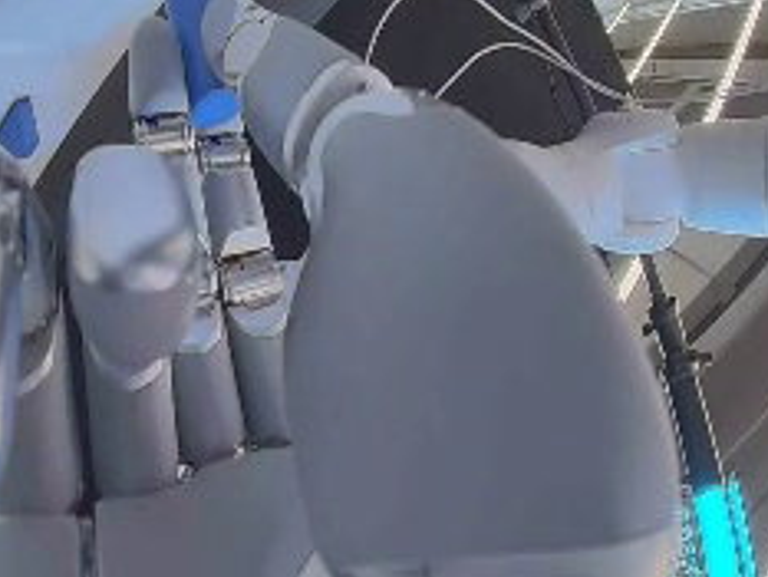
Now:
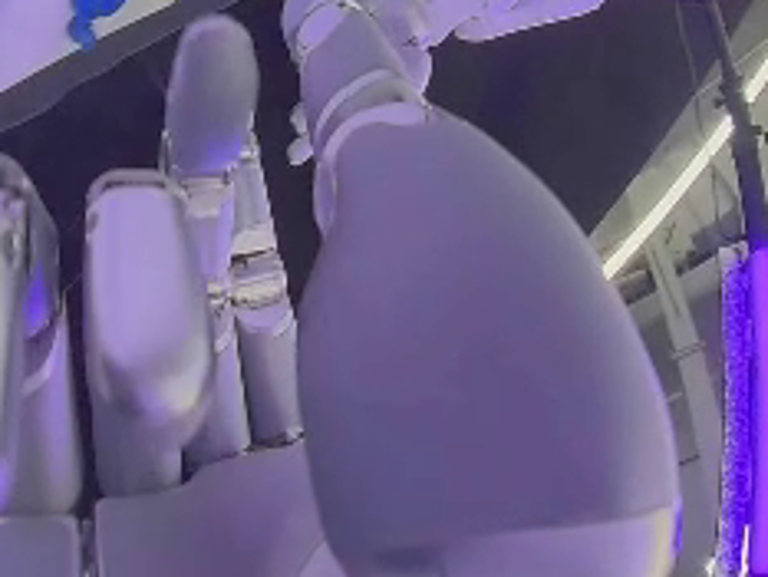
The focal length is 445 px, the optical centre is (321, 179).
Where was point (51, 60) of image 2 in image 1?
out of view
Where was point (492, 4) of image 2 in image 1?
hidden
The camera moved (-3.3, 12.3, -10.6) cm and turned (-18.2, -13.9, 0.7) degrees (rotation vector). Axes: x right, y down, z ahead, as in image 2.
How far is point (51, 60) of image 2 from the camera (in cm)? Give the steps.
Match in image 1: out of view, so can't triangulate
Estimated depth: about 34.1 cm
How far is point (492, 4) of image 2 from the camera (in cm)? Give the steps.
Match in image 1: hidden, so can't triangulate
Estimated depth: about 34.6 cm
